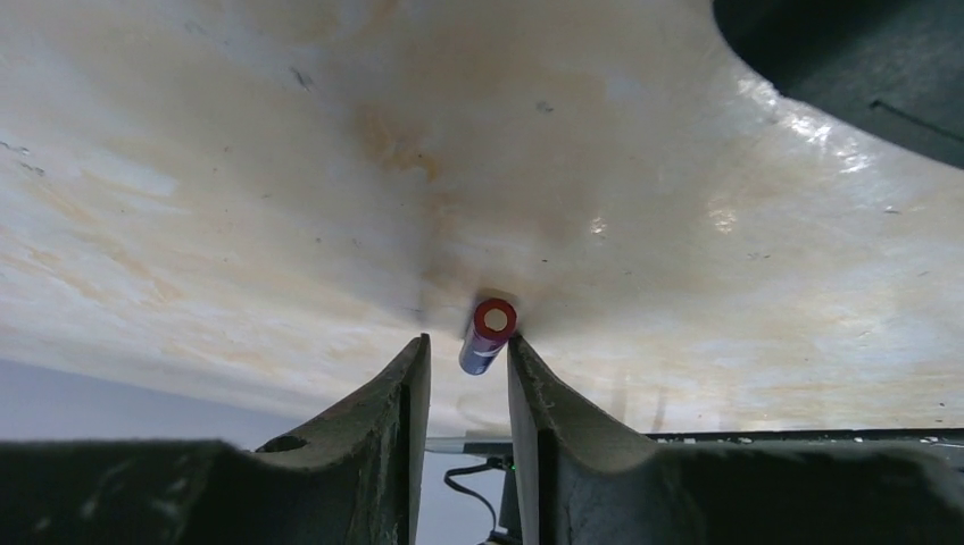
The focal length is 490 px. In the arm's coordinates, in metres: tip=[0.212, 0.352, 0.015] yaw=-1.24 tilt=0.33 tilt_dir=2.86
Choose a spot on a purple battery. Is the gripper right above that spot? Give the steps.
Purple battery: at (493, 318)
Spot straight below the gripper: (469, 343)
Error right in the image ≈ 0.008 m
Error up in the image ≈ 0.028 m
Image right, in the arm's axes = (cos(yaw), sin(yaw)) = (cos(-1.24), sin(-1.24)) = (0.325, -0.946)
Image up, in the arm's axes = (-sin(yaw), cos(yaw)) = (0.946, 0.325)
Move = error right · image right + error up · image up = 0.008 · (0.325, -0.946) + 0.028 · (0.946, 0.325) = (0.029, 0.002) m
New position = tip + move = (0.212, 0.352) + (0.029, 0.002) = (0.241, 0.354) m
Length of the move = √(0.029² + 0.002²) = 0.029 m
Lined up (within 0.02 m)? 0.029 ≥ 0.02, so no
